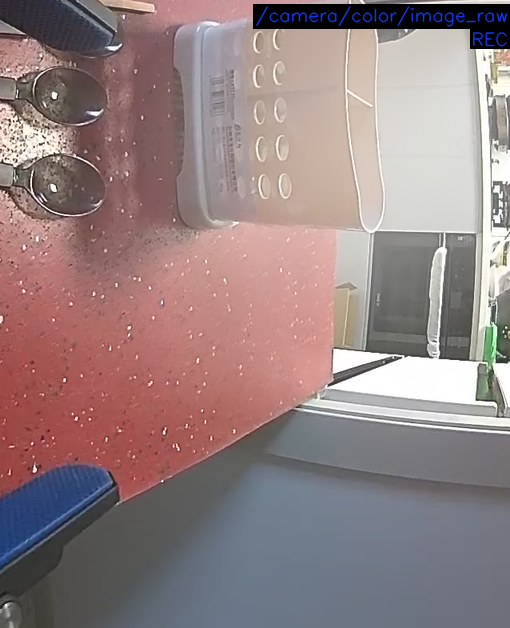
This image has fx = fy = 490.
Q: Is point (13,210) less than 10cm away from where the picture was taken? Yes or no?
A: No
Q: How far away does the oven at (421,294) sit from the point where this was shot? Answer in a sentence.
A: The oven at (421,294) sits about 199.8cm away.
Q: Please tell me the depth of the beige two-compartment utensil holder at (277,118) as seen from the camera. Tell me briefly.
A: About 29.4cm.
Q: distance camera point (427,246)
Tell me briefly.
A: 198.8cm from the camera.
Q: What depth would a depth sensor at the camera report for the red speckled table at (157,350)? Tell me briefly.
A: Roughly 34.0cm from the viewpoint.
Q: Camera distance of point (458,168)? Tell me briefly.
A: Approximately 192.7cm.
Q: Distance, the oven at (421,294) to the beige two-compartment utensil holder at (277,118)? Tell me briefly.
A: About 183.9cm.
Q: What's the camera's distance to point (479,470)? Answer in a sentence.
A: It's roughly 51.8cm from the lens.
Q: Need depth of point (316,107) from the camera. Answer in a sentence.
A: Point (316,107) sits about 27.8cm away.
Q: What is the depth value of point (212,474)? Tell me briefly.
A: Looks like 67.7cm.
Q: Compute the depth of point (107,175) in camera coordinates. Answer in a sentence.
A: It's about 27.6cm away.
